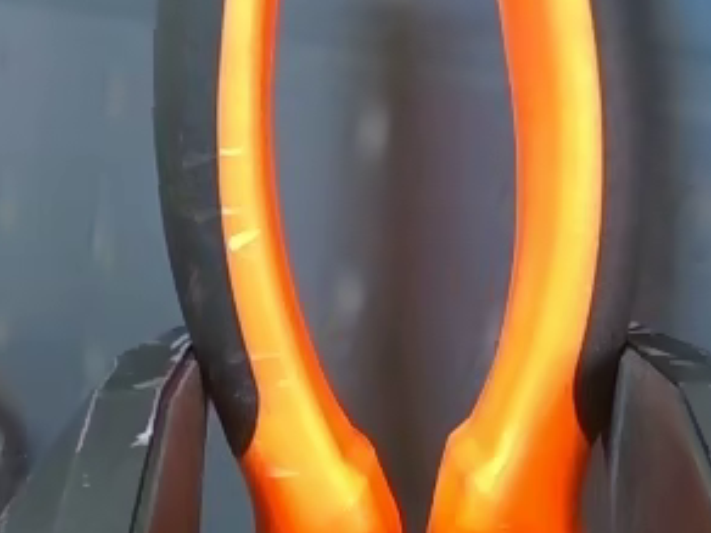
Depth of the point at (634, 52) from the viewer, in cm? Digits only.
12.3
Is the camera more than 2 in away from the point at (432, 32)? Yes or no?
Yes
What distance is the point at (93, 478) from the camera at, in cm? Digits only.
10.1
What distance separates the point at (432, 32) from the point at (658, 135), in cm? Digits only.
3.6
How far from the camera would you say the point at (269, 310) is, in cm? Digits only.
12.0
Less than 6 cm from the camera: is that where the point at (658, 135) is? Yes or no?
No
